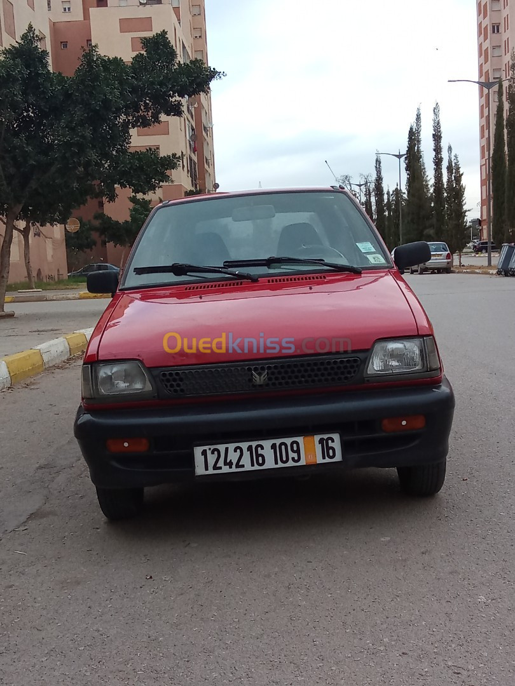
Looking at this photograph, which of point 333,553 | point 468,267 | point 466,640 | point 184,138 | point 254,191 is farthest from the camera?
point 184,138

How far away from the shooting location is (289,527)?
3.48 metres

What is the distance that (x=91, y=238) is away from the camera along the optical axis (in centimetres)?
6412

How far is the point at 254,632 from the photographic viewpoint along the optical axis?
8.29 ft

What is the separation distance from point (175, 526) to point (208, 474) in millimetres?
482

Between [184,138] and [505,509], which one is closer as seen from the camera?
[505,509]

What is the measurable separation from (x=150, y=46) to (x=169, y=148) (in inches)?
1761

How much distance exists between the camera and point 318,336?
3.26 meters

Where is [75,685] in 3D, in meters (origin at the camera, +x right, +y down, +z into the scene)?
(-0.53, 1.01, 2.28)

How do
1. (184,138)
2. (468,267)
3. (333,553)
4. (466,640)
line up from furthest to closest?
(184,138) > (468,267) > (333,553) > (466,640)

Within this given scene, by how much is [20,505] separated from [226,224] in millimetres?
1947

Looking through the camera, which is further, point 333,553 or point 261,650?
point 333,553

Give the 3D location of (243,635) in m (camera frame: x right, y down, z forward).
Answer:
(-0.04, 0.95, 2.51)

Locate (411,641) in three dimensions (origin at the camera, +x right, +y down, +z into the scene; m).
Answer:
(0.48, 0.92, 2.40)

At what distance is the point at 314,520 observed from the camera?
3.55 meters

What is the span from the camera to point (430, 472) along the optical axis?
3592 millimetres

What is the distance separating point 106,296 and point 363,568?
25.4 metres

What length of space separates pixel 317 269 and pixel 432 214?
50966 millimetres

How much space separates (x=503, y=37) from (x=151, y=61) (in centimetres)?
7029

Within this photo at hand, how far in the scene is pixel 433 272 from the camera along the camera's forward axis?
129ft

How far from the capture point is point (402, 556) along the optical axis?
10.1 feet

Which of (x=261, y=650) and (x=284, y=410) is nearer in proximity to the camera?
(x=261, y=650)

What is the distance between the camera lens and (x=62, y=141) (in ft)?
52.7
